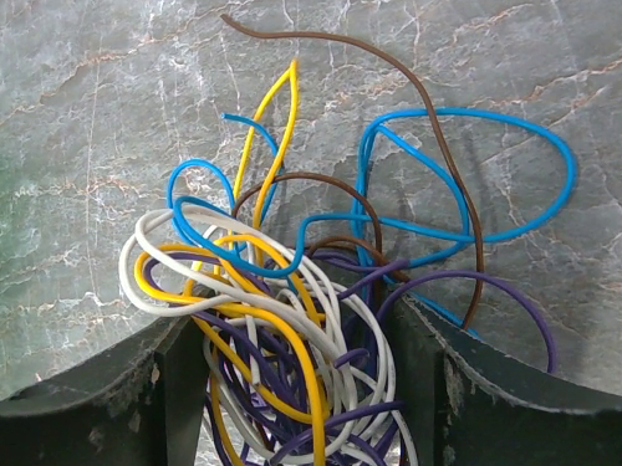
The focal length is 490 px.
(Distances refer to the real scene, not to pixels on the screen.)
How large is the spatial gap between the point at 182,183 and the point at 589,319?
152 mm

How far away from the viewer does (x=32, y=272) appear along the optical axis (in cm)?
24.4

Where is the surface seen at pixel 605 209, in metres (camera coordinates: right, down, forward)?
(0.078, -0.006, 0.128)

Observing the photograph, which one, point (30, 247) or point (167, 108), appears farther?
point (30, 247)

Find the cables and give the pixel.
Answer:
[297,316]

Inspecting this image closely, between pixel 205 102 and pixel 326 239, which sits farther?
pixel 205 102

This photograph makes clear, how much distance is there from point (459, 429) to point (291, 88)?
13.2 cm

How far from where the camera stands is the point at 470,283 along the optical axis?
0.469ft

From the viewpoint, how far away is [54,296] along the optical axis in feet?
0.769

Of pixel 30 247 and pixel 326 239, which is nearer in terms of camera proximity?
pixel 326 239

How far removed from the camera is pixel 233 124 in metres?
0.189

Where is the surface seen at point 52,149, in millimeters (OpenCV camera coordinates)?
(-130, -42, 243)

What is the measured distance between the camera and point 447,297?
0.146 meters

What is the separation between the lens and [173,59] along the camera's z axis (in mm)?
208

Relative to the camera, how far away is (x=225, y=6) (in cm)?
19.6

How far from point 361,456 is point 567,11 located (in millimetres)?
133

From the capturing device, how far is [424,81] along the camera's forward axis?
0.506ft

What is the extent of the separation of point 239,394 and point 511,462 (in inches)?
3.15
